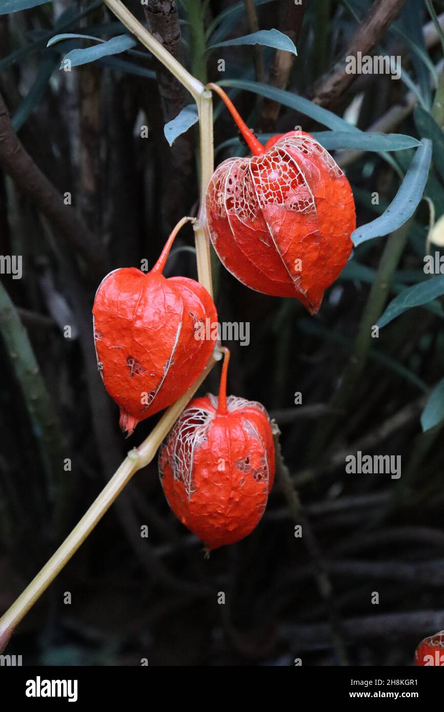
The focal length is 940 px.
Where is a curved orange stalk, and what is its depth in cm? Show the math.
Pixel: (239, 122)
Edge pixels: (212, 82), (261, 155)
Apparent size = √((261 − 212)² + (155 − 82)²) = 88 px
Actual size ≈ 2.6 cm
Distance = focal length × actual size / apparent size = 940 × 2.6 / 88 = 27.8 cm
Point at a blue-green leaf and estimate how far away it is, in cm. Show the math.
Pixel: (293, 103)
Edge pixels: (224, 79), (360, 131)
Apparent size = √((360 − 224)² + (131 − 79)²) = 146 px
Actual size ≈ 5.0 cm
Distance = focal length × actual size / apparent size = 940 × 5.0 / 146 = 32.2 cm
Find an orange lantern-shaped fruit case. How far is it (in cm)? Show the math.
Pixel: (281, 214)
Edge pixels: (215, 84), (313, 312)
Apparent size = √((313 − 215)² + (312 − 84)²) = 248 px
Actual size ≈ 7.3 cm
Distance = focal length × actual size / apparent size = 940 × 7.3 / 248 = 27.7 cm
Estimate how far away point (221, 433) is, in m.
0.286
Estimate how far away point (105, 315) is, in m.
0.268
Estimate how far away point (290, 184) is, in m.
0.270
